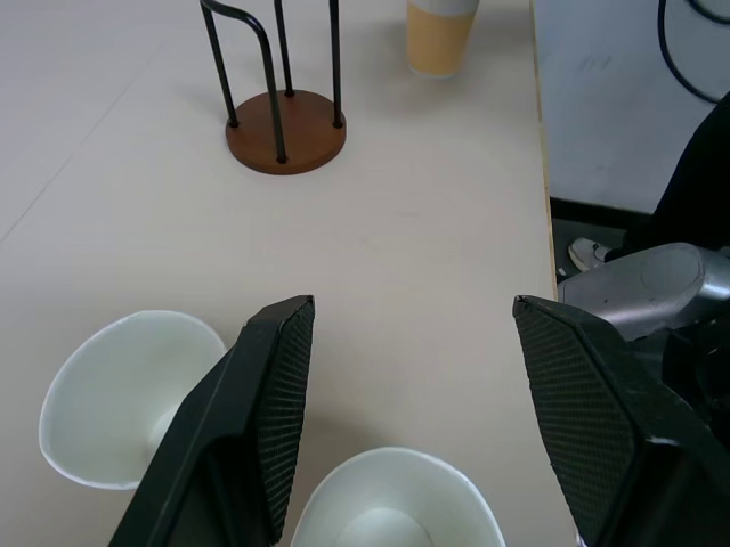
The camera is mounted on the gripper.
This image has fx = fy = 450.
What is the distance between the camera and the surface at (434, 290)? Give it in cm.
31.8
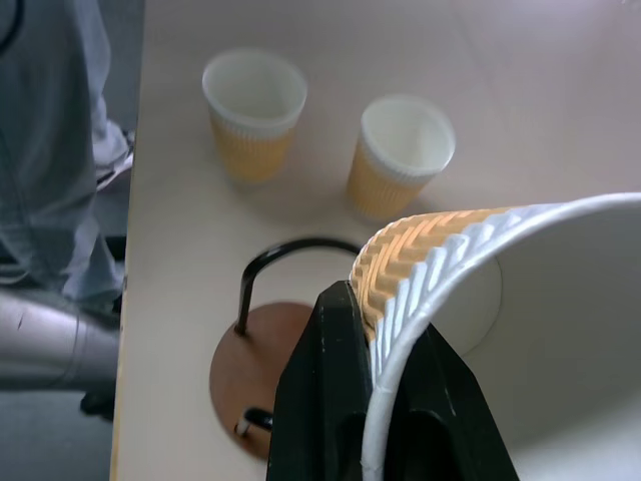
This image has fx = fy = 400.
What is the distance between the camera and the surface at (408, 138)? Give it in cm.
33.7
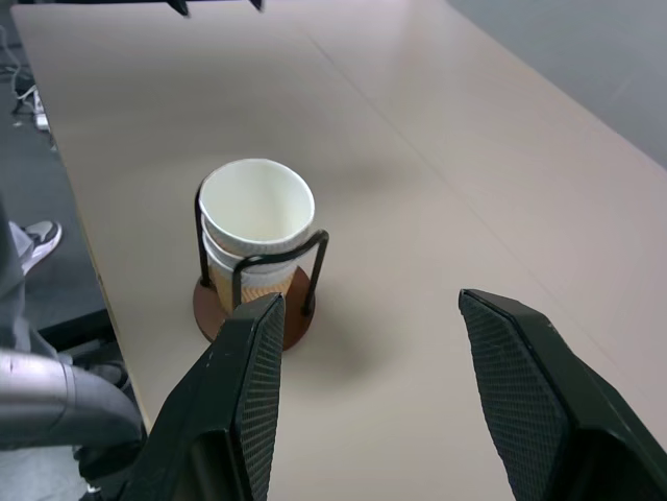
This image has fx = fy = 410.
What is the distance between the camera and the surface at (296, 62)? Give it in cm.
62.7
